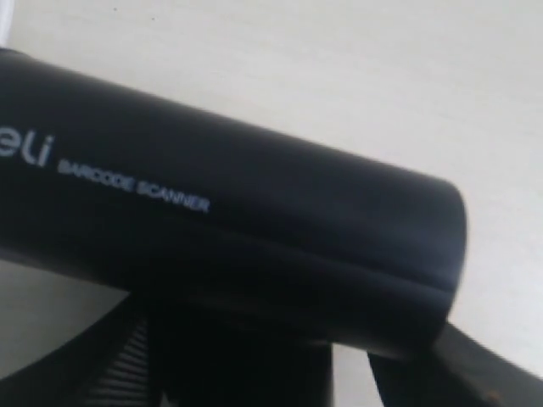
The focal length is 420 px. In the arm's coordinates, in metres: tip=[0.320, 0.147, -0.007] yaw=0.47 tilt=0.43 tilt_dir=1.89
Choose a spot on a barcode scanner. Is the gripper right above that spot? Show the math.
Barcode scanner: pixel (230, 238)
Going straight down, the gripper lands at: (270, 292)
Error right in the image ≈ -0.012 m
Error up in the image ≈ 0.022 m
Image right, in the arm's axes = (cos(yaw), sin(yaw)) = (cos(0.47), sin(0.47)) = (0.892, 0.453)
Image up, in the arm's axes = (-sin(yaw), cos(yaw)) = (-0.453, 0.892)
Move = error right * image right + error up * image up = -0.012 * (0.892, 0.453) + 0.022 * (-0.453, 0.892) = (-0.021, 0.014) m
New position = tip + move = (0.320, 0.147) + (-0.021, 0.014) = (0.299, 0.161) m
Length of the move = sqrt((-0.021)^2 + 0.014^2) = 0.025 m
Lined up (within 0.02 m)? 0.025 >= 0.02, so no
